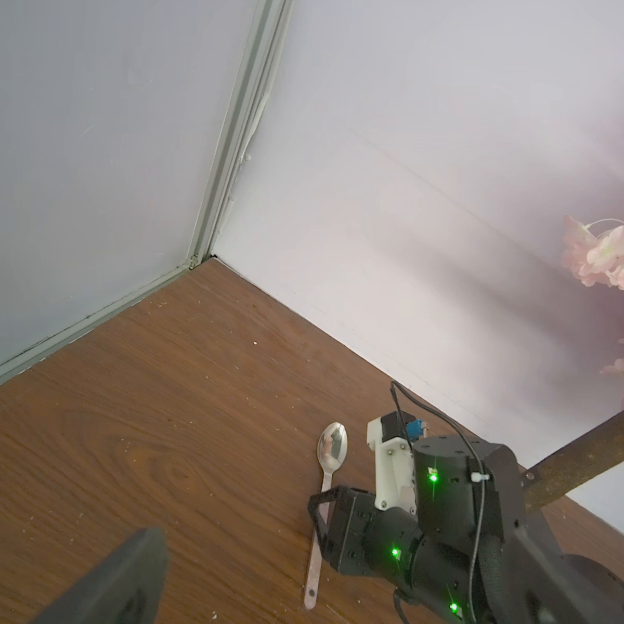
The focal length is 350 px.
how far do I still have to push forward to be even with the silver spoon Answer: 300 mm
The silver spoon, left or right of the fingertips, and how much? Answer: 2 mm right
